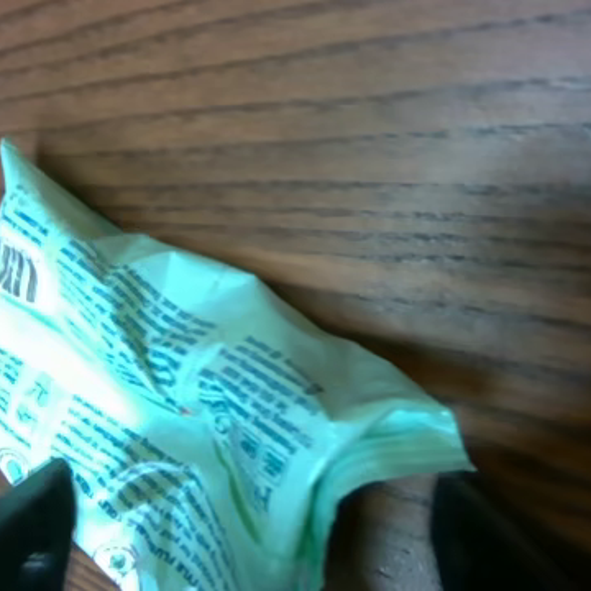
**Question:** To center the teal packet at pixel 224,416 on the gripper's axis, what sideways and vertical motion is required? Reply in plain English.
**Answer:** The planar move that aligns the end effector with the teal packet at pixel 224,416 is 0.2in to the left and 0.4in up.

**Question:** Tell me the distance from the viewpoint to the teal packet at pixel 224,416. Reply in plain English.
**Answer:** The range from the camera to the teal packet at pixel 224,416 is 3.9in.

